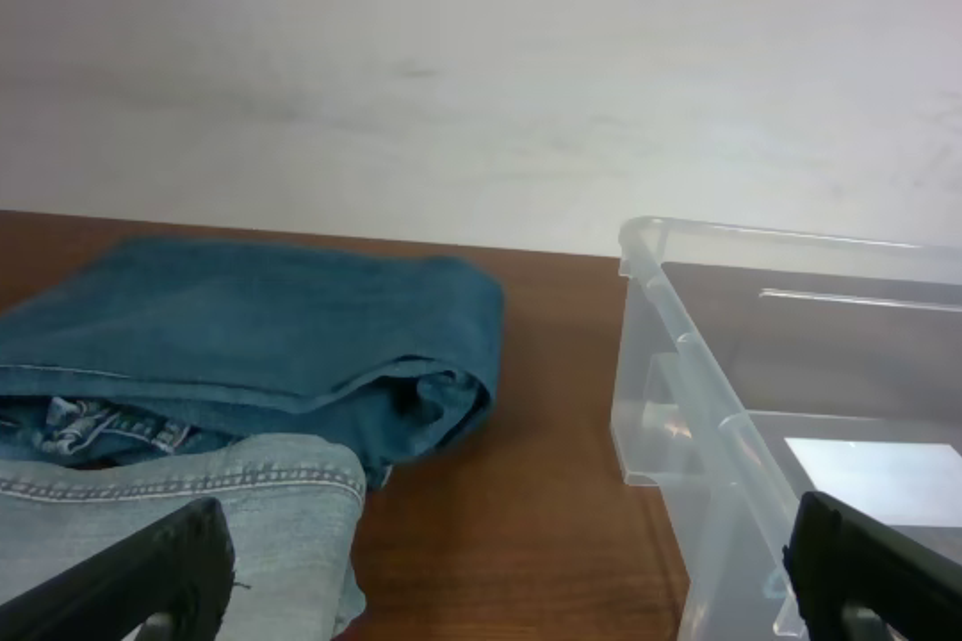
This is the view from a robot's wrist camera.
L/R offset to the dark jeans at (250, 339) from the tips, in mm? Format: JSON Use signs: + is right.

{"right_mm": -156}

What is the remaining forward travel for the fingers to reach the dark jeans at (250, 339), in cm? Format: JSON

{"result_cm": 22.8}

